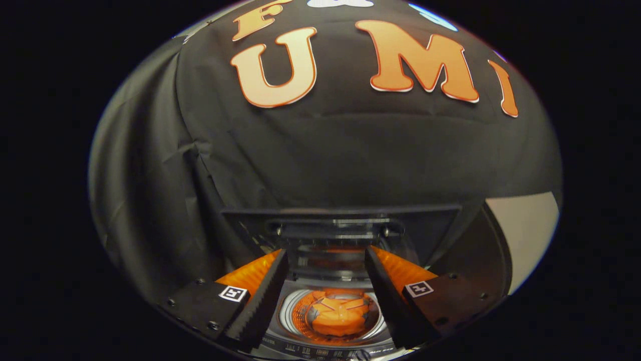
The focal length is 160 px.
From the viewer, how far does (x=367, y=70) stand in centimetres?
31.1

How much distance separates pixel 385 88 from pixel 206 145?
66.5 cm

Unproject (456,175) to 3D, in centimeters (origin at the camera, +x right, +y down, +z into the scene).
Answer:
(47.4, -3.2, 43.3)

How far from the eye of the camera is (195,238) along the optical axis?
49.6cm

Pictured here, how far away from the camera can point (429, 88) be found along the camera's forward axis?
295 millimetres

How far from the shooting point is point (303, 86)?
1.241 ft

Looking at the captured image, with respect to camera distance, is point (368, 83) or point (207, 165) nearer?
point (368, 83)

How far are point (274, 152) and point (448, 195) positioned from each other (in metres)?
0.688

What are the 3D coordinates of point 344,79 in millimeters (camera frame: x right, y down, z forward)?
(52, -320, 344)

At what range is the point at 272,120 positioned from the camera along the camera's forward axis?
0.472m

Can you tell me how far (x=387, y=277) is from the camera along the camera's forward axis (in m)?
0.086

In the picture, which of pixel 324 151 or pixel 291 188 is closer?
pixel 324 151

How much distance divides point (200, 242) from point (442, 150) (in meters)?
1.047

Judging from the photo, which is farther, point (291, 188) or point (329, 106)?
point (291, 188)

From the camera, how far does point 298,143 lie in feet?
1.662

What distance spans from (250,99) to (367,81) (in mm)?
375

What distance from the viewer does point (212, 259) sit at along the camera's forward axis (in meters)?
0.580
